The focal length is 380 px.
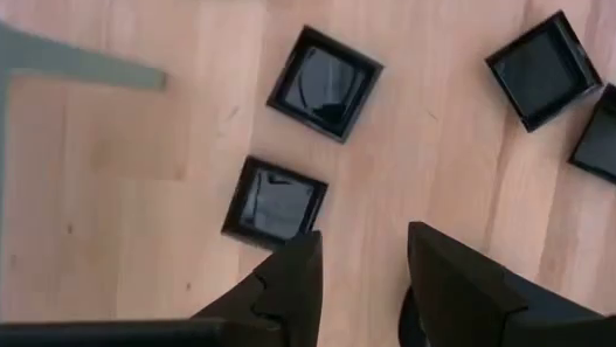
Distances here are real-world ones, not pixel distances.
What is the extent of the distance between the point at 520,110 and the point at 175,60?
0.25 metres

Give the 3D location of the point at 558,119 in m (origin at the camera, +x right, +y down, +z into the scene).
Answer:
(0.185, -0.040, 0.270)

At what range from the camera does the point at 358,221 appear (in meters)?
0.28

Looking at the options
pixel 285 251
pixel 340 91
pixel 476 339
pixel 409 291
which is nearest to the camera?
pixel 476 339

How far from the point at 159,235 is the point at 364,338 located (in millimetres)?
177

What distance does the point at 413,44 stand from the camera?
0.27m

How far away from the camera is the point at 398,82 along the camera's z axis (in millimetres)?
272

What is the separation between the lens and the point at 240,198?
0.908 ft

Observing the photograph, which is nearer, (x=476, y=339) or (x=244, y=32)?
(x=476, y=339)

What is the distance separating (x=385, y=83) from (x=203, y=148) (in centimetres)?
14.2

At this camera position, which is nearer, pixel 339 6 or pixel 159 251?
pixel 339 6

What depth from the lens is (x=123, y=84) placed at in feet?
0.76

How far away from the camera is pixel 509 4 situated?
262 millimetres

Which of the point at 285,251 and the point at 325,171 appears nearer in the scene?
the point at 285,251

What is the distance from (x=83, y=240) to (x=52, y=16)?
0.542 ft

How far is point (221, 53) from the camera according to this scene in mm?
275

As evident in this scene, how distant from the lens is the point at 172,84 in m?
0.28

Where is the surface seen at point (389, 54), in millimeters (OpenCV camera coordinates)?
(59, -86, 270)

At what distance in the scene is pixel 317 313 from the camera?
9.2 cm

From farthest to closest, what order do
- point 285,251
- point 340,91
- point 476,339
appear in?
1. point 340,91
2. point 285,251
3. point 476,339

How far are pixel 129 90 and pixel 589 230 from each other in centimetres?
36.2

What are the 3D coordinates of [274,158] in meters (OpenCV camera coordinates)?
(-0.025, -0.011, 0.283)

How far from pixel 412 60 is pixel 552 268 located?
0.19 metres
